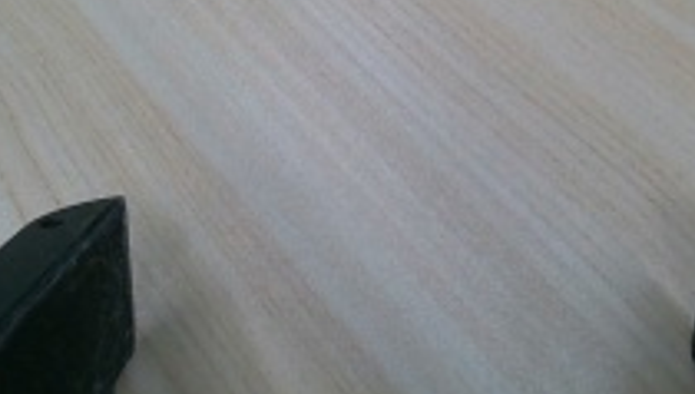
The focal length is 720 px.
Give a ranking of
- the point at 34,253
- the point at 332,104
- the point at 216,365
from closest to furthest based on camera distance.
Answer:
1. the point at 34,253
2. the point at 216,365
3. the point at 332,104

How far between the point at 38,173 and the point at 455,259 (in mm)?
68

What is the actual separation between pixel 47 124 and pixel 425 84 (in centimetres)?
6.4

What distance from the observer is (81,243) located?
7.2cm

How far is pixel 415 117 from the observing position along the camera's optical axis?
0.12m

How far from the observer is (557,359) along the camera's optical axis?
102mm

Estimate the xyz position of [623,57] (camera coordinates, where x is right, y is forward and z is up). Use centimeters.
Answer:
(4.9, 12.7, 2.5)

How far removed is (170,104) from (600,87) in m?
0.07

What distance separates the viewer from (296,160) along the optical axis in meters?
0.12

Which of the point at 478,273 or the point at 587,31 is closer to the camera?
the point at 478,273

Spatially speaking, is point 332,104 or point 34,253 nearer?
point 34,253

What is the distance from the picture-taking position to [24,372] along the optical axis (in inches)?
2.37

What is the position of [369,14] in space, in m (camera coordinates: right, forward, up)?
(0.004, 0.131, 0.033)

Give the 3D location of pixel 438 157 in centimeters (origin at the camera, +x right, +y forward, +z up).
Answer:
(1.5, 11.7, 0.6)

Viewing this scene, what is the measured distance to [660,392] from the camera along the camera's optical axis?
100 millimetres

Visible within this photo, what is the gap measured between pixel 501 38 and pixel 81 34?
76 mm

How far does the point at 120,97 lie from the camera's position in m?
0.12

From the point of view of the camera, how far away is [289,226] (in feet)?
0.36

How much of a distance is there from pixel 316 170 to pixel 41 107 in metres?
0.05

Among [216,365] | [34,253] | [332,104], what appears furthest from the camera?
[332,104]

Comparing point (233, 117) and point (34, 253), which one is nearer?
point (34, 253)

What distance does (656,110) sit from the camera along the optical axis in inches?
4.79

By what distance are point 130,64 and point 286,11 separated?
3.0 cm
